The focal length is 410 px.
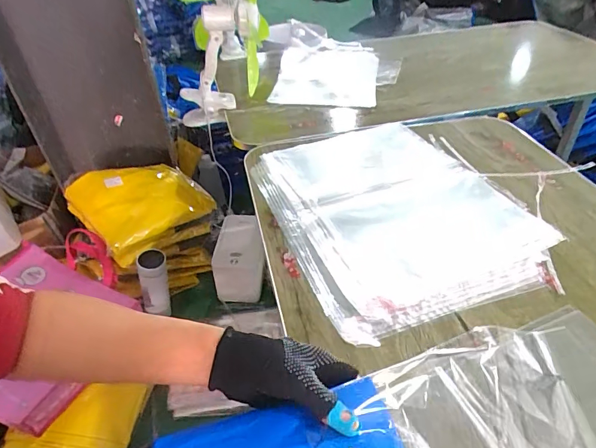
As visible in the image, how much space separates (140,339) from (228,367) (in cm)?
8.3

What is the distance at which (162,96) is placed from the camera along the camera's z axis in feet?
3.87

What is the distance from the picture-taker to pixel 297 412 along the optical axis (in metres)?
0.33

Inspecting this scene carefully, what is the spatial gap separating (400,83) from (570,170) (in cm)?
48.0

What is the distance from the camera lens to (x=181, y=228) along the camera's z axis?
1.00 metres

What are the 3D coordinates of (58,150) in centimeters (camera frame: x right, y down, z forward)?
(-57.0, -17.4, 98.7)

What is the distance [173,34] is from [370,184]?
1.62 meters

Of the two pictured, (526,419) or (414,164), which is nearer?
(526,419)

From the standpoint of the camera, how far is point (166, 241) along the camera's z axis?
968 mm

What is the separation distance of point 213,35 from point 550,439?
0.83 metres

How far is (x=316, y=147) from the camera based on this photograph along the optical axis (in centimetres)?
85.6

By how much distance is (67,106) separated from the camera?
37.55 inches

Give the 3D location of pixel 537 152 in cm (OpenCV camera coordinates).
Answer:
(48.7, -14.6, 84.5)

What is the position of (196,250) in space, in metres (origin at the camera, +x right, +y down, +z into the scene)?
(-0.269, 0.071, 1.100)

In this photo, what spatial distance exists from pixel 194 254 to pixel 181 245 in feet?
0.20

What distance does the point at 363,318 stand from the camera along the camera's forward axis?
1.700ft

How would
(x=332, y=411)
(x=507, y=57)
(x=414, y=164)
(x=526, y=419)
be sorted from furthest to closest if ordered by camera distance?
(x=507, y=57)
(x=414, y=164)
(x=526, y=419)
(x=332, y=411)

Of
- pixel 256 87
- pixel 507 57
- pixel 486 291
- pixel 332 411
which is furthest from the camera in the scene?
pixel 507 57

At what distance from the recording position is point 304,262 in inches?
23.31

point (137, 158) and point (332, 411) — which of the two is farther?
point (137, 158)

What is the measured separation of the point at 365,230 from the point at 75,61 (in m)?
0.73

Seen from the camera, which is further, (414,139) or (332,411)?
(414,139)

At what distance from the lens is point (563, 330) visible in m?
0.51
